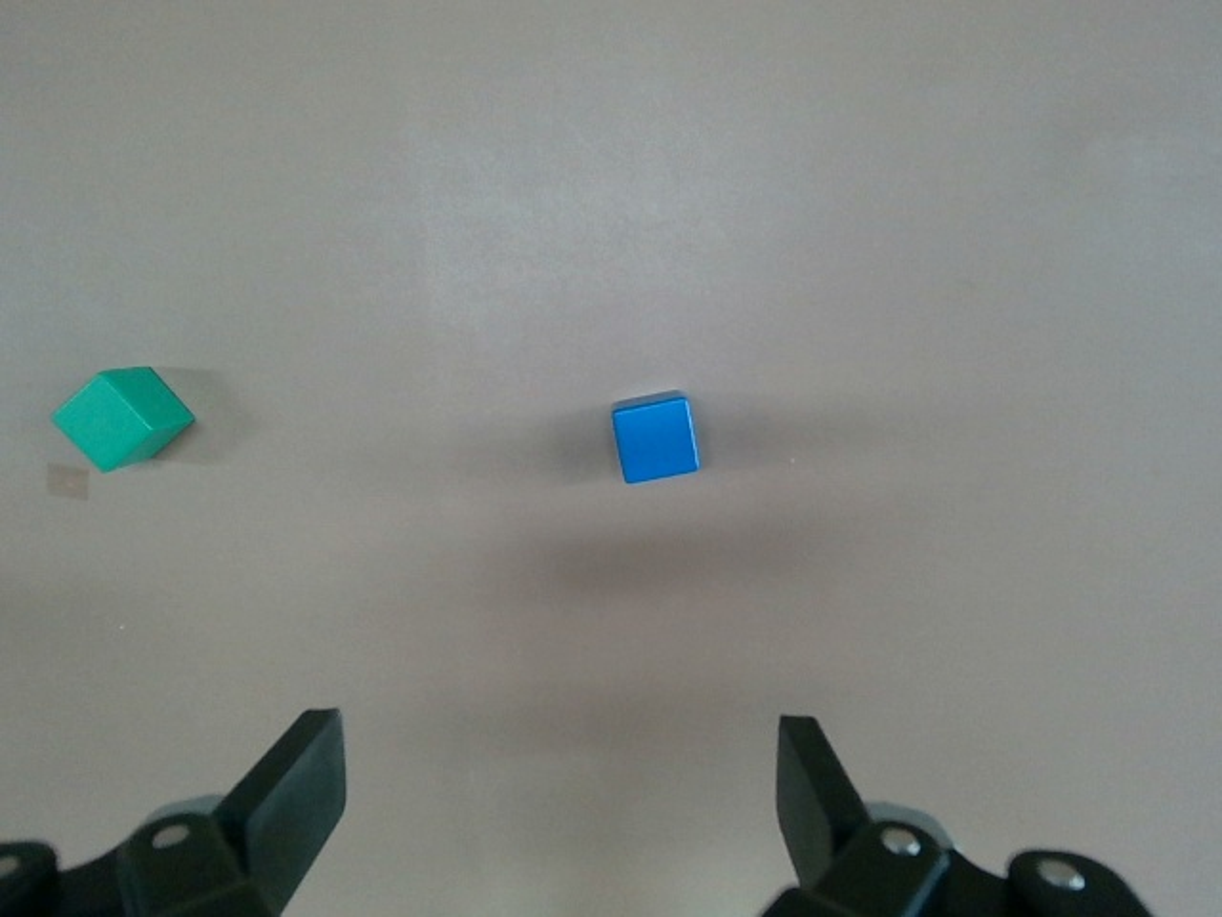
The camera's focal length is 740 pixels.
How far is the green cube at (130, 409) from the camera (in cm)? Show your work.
Physical size ~ 6.8 cm
Opposite edges: (83, 452), (163, 381)
Apparent size = sqrt((163 - 83)**2 + (452 - 381)**2) = 107 px
Distance = focal length * physical size / apparent size = 740 * 6.8 / 107 = 47.0 cm
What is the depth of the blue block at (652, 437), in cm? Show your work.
Physical size ~ 4.9 cm
Opposite edges: (618, 444), (693, 429)
Apparent size = sqrt((693 - 618)**2 + (444 - 429)**2) = 76 px
Distance = focal length * physical size / apparent size = 740 * 4.9 / 76 = 47.7 cm
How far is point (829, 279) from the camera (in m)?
0.503
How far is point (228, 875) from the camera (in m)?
0.105
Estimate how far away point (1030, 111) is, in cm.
48.1
